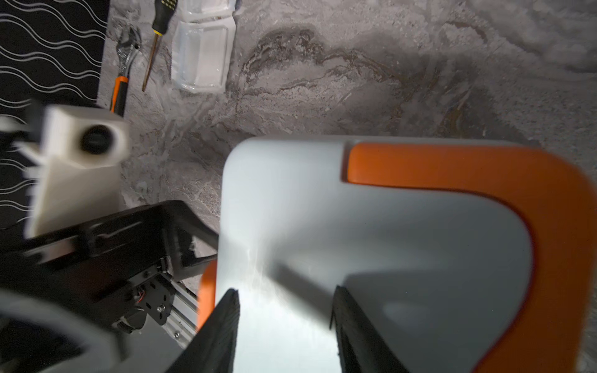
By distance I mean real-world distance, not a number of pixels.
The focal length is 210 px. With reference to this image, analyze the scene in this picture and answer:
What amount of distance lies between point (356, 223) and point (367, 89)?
18.2 cm

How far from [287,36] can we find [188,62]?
155mm

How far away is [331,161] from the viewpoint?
0.09m

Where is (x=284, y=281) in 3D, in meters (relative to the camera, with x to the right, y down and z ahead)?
(-0.002, 0.043, 0.098)

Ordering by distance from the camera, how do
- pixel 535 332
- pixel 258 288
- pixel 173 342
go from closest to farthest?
pixel 535 332
pixel 258 288
pixel 173 342

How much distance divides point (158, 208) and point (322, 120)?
0.18m

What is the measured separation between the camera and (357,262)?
8.3 centimetres

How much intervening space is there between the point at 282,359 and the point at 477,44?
271mm

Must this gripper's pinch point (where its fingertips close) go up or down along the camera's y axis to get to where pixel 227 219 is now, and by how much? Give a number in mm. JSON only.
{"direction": "up", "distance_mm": 33}

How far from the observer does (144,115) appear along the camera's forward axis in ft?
1.15

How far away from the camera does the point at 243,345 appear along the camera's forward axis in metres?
0.11

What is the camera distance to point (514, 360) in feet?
0.22

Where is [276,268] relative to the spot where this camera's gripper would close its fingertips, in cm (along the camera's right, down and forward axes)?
(-0.7, -1.3, 0.4)

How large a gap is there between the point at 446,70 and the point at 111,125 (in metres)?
0.27

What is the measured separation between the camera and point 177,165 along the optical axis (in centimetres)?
32.6

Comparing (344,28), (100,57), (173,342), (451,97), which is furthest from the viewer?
(100,57)

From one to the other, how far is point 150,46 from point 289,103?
0.27 meters

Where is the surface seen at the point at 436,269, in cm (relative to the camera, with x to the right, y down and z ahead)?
(5.2, 2.9, 7.4)

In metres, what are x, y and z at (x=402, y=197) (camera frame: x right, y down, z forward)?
(0.041, 0.005, 0.076)

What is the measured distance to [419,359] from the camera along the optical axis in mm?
77

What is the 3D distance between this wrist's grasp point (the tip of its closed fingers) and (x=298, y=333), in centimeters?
1.5

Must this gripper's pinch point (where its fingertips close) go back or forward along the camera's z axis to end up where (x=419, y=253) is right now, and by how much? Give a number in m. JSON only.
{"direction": "back", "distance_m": 0.020}

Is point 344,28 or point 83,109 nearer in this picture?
point 83,109

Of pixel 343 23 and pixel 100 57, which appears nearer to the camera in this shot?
pixel 343 23

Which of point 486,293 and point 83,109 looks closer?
point 486,293

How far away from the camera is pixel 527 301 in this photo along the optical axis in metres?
0.07

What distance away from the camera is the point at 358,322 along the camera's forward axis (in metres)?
0.07
